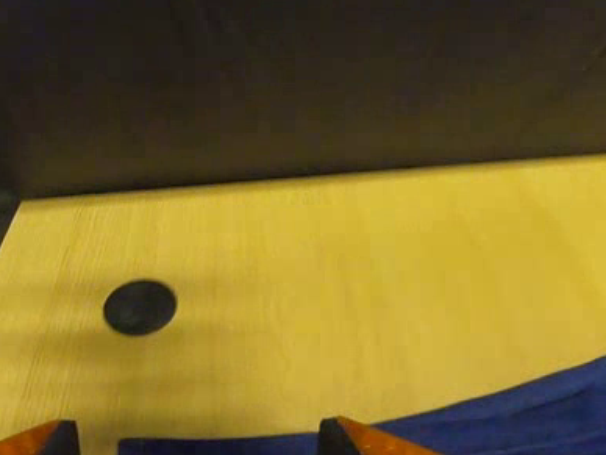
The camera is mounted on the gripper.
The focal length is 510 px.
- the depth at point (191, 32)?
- 255 mm
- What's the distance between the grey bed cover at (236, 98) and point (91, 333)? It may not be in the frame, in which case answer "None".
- None
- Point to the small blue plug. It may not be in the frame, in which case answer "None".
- None
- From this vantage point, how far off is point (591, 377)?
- 280 mm
